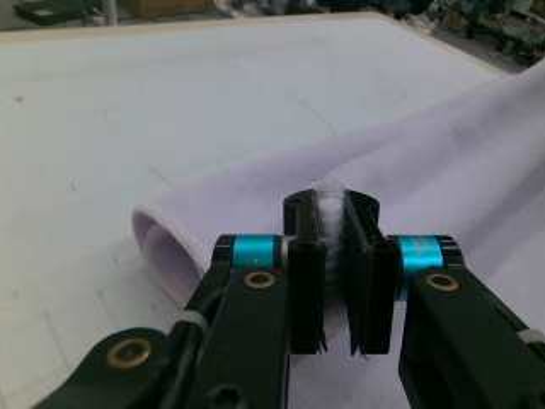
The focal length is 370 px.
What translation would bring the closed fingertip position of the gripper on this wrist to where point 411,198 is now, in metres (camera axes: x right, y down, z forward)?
(0.055, -0.010, 0.071)

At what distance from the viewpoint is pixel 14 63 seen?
11.30 inches

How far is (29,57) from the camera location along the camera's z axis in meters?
0.298

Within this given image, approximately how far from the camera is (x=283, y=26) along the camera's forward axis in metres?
0.457

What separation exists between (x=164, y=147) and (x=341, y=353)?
0.165 metres

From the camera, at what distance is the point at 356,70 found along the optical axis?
394mm

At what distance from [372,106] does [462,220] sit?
0.179 metres

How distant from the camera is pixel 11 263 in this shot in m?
0.165

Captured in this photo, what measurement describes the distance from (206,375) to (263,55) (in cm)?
37.4

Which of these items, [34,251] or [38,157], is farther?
[38,157]

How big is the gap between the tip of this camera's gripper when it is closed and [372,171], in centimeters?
7.6

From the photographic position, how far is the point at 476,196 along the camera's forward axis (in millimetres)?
198

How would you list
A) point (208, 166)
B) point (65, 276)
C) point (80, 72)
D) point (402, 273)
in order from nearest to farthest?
point (402, 273)
point (65, 276)
point (208, 166)
point (80, 72)

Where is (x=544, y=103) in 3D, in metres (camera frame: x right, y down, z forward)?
(0.188, -0.070, 0.244)

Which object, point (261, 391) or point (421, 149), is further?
point (421, 149)

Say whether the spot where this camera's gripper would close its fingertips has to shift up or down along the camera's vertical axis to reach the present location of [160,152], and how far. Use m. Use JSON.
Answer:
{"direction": "up", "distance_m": 0.040}

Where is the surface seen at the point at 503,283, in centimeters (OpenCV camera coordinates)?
(13.0, 4.5, 20.1)

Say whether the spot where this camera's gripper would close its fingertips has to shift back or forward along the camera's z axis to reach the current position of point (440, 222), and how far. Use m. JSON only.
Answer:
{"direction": "forward", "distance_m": 0.067}

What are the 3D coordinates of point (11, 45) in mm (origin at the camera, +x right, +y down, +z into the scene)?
(-211, -129, 308)

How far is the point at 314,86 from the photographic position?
1.138 ft

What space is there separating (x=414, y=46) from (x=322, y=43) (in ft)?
0.492

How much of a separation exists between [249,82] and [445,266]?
0.285 metres

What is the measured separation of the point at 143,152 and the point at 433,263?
0.652 feet

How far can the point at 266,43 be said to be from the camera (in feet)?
1.330

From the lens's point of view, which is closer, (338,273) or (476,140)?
(338,273)

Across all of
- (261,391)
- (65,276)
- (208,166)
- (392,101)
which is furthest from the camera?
(392,101)

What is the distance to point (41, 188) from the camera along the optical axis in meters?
0.200
